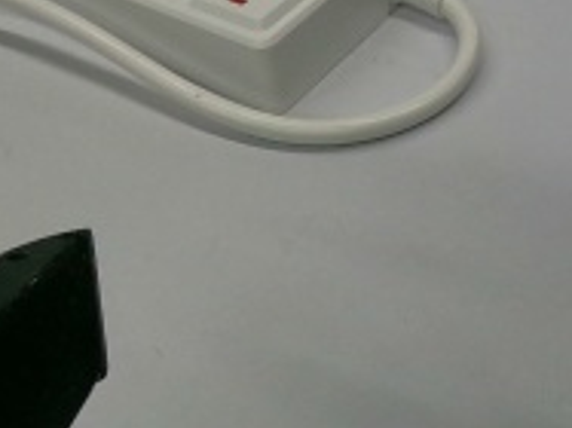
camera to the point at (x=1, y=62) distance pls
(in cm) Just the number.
23.2
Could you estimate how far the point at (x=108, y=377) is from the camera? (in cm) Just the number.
14.7
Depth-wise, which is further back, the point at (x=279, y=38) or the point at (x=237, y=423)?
point at (x=279, y=38)
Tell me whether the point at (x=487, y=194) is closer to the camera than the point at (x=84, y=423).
No.
